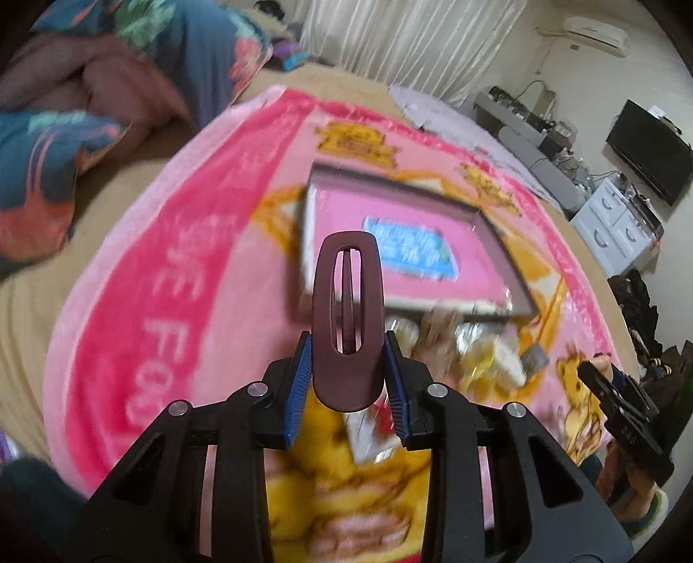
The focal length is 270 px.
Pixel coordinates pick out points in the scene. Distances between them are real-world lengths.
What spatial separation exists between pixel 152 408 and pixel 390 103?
1197 millimetres

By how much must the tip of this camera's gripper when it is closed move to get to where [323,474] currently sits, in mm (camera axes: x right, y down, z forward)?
(-15, 104, 18)

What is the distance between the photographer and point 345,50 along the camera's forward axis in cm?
188.1

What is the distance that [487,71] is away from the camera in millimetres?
1949

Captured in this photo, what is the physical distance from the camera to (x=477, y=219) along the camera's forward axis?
42.5 cm

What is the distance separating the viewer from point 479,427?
0.205 feet

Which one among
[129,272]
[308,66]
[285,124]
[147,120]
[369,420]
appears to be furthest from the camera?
[308,66]

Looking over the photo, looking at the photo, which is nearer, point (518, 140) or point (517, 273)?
point (517, 273)

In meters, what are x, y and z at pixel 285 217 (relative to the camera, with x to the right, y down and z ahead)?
(-0.072, -0.070, 0.309)

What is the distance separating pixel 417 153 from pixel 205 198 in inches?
19.95

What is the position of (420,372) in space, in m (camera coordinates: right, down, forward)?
(0.026, 0.034, 0.087)

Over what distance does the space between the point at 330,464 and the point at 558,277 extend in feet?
1.944

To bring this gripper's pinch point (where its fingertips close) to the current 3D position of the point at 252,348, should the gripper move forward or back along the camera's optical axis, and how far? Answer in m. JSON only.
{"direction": "forward", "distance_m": 0.066}

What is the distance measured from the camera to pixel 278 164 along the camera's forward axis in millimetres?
379

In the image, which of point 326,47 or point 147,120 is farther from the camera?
point 326,47

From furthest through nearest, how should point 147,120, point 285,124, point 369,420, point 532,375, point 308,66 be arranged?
point 308,66
point 285,124
point 147,120
point 532,375
point 369,420

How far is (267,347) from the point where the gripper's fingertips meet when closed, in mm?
97

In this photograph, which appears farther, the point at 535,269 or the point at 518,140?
the point at 518,140

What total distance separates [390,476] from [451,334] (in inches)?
5.23

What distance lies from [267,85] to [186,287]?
0.851 m

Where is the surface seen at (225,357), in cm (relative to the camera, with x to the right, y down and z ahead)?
(-9.3, 6.3, 18.4)

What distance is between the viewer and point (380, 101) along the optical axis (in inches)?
35.53

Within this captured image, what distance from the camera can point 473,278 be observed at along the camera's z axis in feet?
1.110

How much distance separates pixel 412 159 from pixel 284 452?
0.590 m

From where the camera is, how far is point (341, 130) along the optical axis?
53.7 cm

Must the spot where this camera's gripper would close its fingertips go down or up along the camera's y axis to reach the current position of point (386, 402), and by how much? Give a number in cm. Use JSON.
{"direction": "down", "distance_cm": 5.3}

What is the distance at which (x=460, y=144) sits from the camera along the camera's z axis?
0.771 meters
